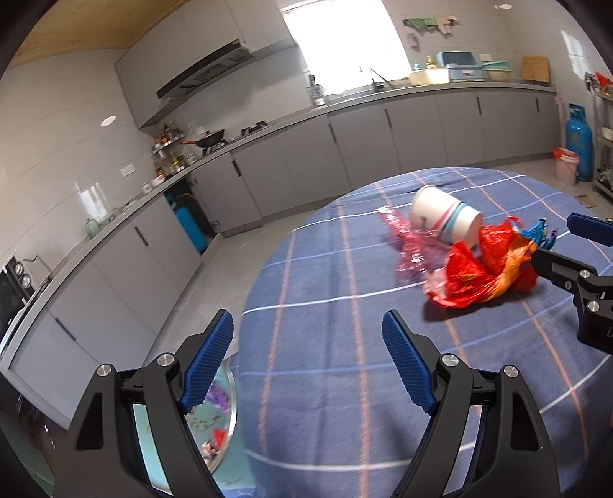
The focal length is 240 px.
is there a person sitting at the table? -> No, nobody is at the table.
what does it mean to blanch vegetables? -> Boil briefly, then cool in ice water.
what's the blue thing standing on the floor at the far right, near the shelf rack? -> It looks like a blue gas cylinder.
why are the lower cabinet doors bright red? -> They aren't red, they're grey.
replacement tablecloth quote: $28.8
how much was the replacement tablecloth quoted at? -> $28.8
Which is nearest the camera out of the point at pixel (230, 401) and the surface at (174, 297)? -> the point at pixel (230, 401)
